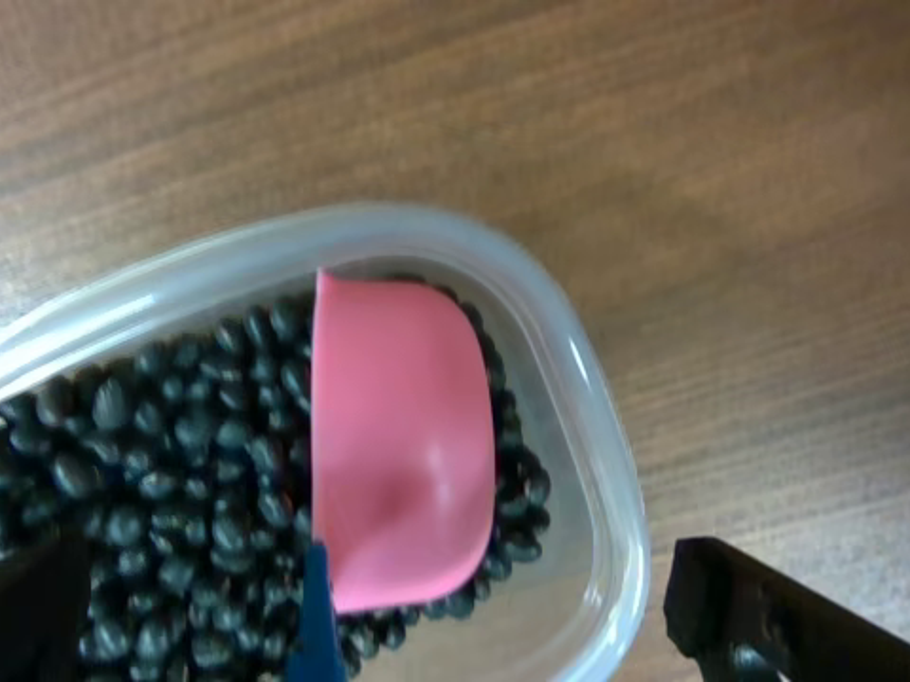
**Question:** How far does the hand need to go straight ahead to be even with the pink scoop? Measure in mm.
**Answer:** 33

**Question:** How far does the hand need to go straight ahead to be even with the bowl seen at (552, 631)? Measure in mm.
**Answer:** 73

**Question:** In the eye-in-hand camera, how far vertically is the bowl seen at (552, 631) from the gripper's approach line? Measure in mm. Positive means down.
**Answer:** 101

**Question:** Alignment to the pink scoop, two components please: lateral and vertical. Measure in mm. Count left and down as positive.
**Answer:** -2, -7

